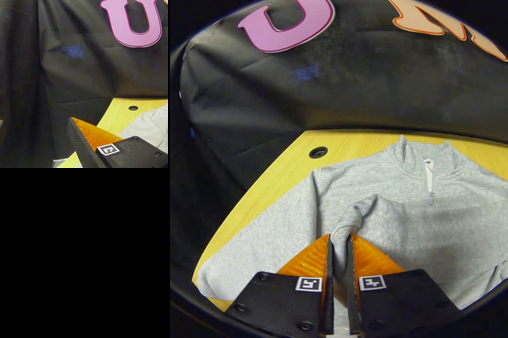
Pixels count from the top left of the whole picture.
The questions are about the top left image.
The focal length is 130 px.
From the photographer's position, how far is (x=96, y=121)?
2.511ft

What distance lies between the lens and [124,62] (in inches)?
25.28

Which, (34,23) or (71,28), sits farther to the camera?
(71,28)

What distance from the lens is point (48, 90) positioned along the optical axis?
0.714 m

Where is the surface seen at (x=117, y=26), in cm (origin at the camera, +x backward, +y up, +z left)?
(-57.2, 31.2, -19.9)

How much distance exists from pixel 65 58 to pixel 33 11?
1.131ft

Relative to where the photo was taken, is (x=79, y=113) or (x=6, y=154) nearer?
(x=6, y=154)

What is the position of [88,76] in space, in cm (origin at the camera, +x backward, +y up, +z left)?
(-70.8, 5.0, -2.8)

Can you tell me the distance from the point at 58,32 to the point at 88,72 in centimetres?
29.8

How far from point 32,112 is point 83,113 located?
307 millimetres

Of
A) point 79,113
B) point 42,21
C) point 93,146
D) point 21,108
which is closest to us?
point 93,146

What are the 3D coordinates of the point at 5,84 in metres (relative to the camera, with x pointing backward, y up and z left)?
(-0.383, -0.008, 0.277)

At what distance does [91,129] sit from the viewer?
0.125 m

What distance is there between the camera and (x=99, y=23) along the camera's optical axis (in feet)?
1.932

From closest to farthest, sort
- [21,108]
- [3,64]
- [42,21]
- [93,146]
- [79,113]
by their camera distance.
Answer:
1. [93,146]
2. [3,64]
3. [21,108]
4. [42,21]
5. [79,113]

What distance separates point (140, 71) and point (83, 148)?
63.5 centimetres

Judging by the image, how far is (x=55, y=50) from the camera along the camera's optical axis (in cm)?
65.4

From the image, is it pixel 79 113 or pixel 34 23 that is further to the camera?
pixel 79 113

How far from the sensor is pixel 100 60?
669 mm

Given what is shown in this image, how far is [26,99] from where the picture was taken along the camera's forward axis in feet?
1.707

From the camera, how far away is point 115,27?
1.891 ft

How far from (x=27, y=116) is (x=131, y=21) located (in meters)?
0.747

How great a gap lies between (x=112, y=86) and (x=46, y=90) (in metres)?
0.390
